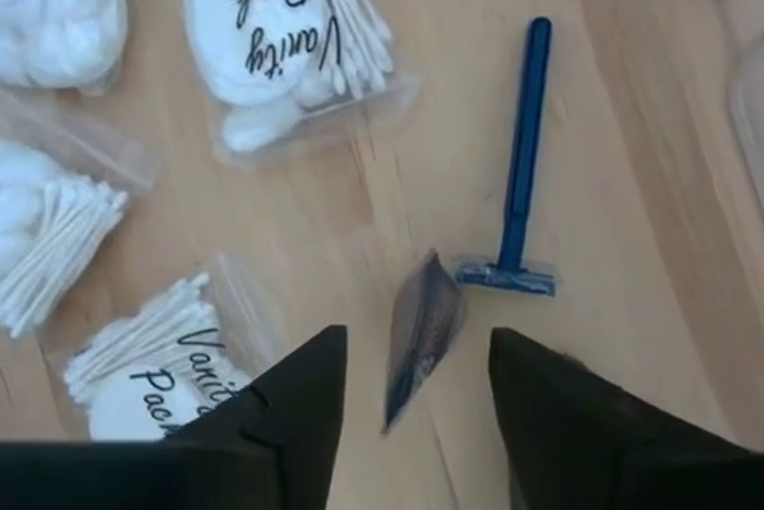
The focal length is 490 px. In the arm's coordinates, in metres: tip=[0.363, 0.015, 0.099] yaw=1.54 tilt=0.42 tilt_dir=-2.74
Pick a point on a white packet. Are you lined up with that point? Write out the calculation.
White packet: at (38, 181)
Going straight down, the gripper lands at: (452, 307)
Error right in the picture ≈ -0.190 m
Error up in the picture ≈ 0.058 m
Picture right, in the arm's axes = (cos(yaw), sin(yaw)) = (cos(1.54), sin(1.54)) = (0.031, 1.000)
Picture up, in the arm's axes = (-sin(yaw), cos(yaw)) = (-1.000, 0.031)
Move = error right × picture right + error up × picture up = -0.190 × (0.031, 1.000) + 0.058 × (-1.000, 0.031) = (-0.064, -0.188) m
Goal = tip + move = (0.363, 0.015) + (-0.064, -0.188) = (0.299, -0.173) m
Length of the move = √((-0.064)² + (-0.188)²) = 0.199 m
Lined up (within 0.02 m)? 0.199 ≥ 0.02, so no
